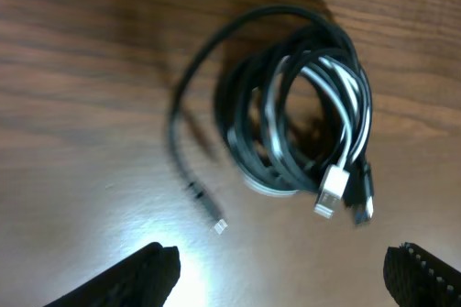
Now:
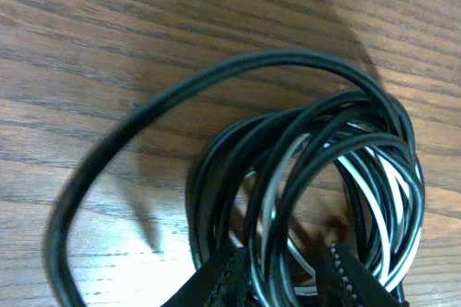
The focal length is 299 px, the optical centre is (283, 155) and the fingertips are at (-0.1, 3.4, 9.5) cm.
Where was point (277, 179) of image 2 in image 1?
[273, 87]
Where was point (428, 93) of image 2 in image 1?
[381, 26]
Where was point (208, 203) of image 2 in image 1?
[236, 107]
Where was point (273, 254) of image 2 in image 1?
[278, 120]
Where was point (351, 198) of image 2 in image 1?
[322, 101]
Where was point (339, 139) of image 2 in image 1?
[306, 55]
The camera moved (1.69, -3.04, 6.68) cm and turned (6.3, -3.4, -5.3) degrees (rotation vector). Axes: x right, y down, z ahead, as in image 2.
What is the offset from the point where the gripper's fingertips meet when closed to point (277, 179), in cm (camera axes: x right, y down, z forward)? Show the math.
In image 1: (273, 87)
Lens distortion: small
Without the rotation = (273, 87) rotated by (-6.3, 3.4, 5.3) degrees = (295, 121)
Shift in y = 121 − 179 = -58 px
Pixels from centre = 121 − 155 = -34 px
Depth = (focal length × move down − pixels from centre × move ahead) / shift = (299 × (-3.04) − (-34) × 6.68) / (-58) = (-908.96 − (-227.12)) / (-58) = -681.84 / (-58) = 11.8 cm
Right of the camera = (x − centre x) × depth / focal length = (277 − 283) × 11.8 / 299 = -0.2 cm
Down from the camera = (y − centre y) × depth / focal length = (179 − 155) × 11.8 / 299 = 0.9 cm
Offset = (right, down, depth) − fingertips = (-0.2, 0.9, 11.8) − (-0.1, 3.4, 9.5) = (-0.1, -2.5, 2.3) cm
Between the fingers? no
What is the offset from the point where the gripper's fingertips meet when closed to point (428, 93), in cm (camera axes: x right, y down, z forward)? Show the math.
In image 1: (381, 26)
Lens distortion: small
Without the rotation = (381, 26) rotated by (-6.3, 3.4, 5.3) degrees = (407, 71)
Shift in y = 71 − 93 = -22 px
Pixels from centre = 71 − 155 = -84 px
Depth = (focal length × move down − pixels from centre × move ahead) / shift = (299 × (-3.04) − (-84) × 6.68) / (-22) = (-908.96 − (-561.12)) / (-22) = -347.84 / (-22) = 15.8 cm
Right of the camera = (x − centre x) × depth / focal length = (428 − 283) × 15.8 / 299 = 7.7 cm
Down from the camera = (y − centre y) × depth / focal length = (93 − 155) × 15.8 / 299 = -3.3 cm
Offset = (right, down, depth) − fingertips = (7.7, -3.3, 15.8) − (-0.1, 3.4, 9.5) = (7.8, -6.7, 6.3) cm
Between the fingers? no
